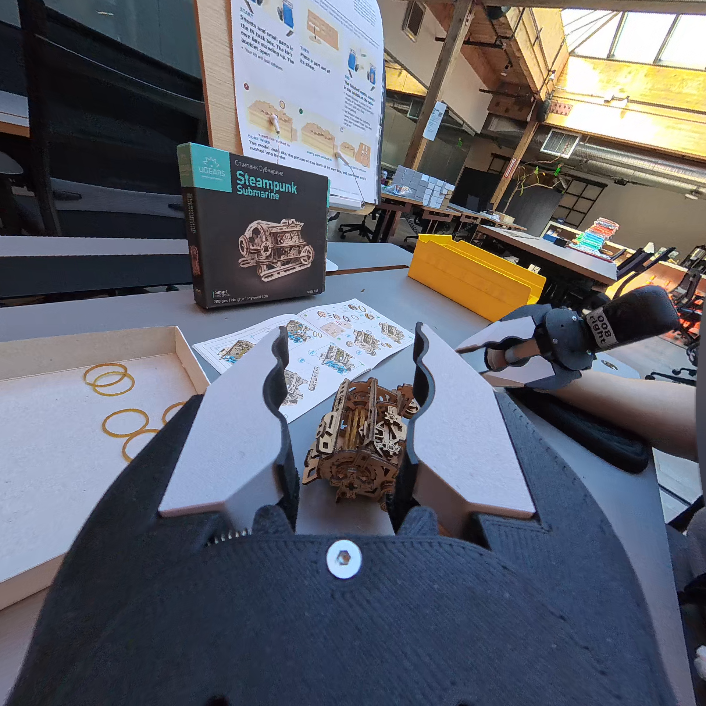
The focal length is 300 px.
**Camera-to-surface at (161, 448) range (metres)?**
0.07 m

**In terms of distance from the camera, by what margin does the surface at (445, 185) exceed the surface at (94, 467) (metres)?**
3.20 m

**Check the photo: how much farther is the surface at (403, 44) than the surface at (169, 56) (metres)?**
1.81 m

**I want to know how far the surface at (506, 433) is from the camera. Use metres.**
0.08 m

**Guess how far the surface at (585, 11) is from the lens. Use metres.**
4.79 m

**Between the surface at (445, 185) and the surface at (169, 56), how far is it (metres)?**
3.13 m

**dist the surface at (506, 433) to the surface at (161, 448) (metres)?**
0.09 m

